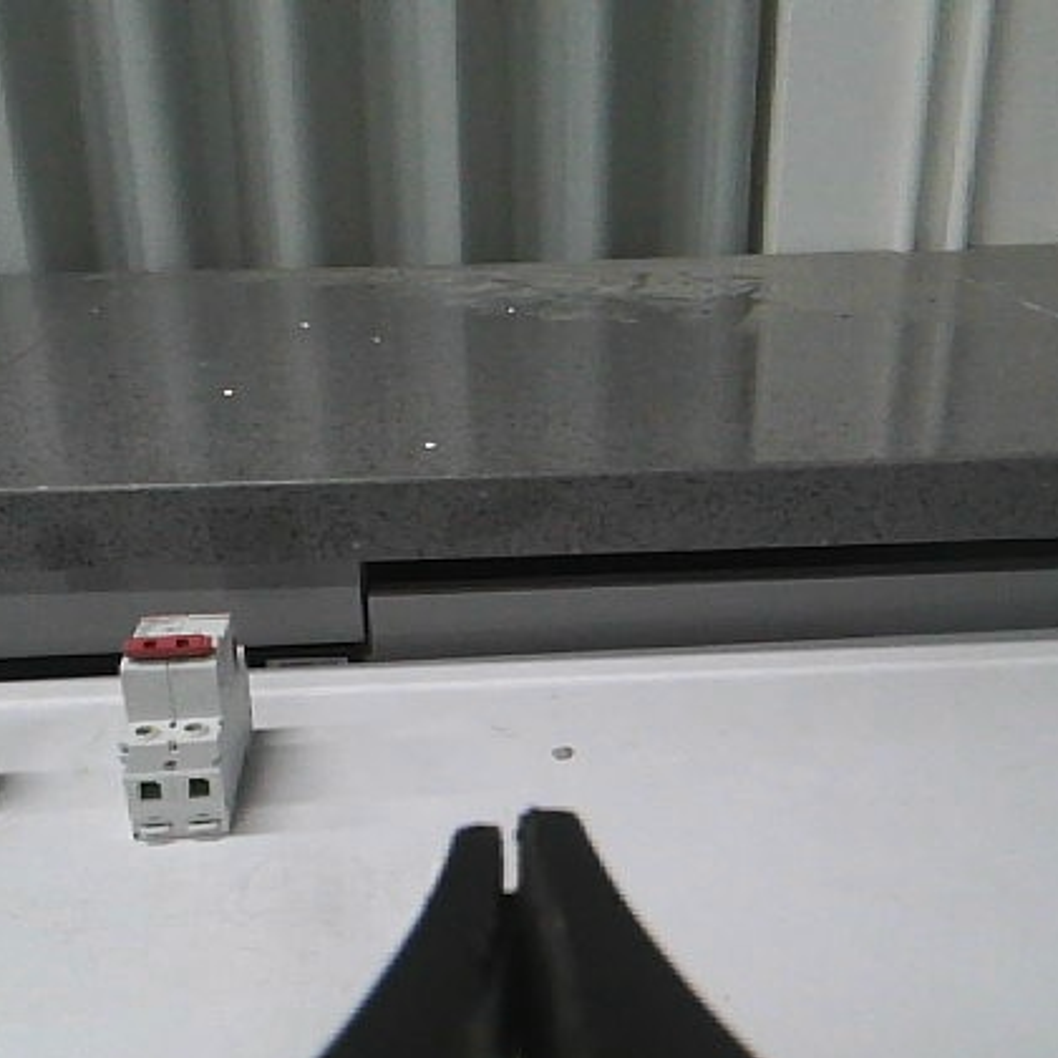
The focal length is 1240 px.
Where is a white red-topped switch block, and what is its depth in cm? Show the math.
Pixel: (185, 678)
Edges: (186, 615), (186, 837)
Size in pixels = 837 - 615 = 222 px
Actual size ≈ 8.2 cm
Depth = focal length · actual size / size in pixels = 1240 · 8.2 / 222 = 45.8 cm
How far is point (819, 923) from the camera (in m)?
0.41
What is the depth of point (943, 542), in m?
0.61
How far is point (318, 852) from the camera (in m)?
0.45
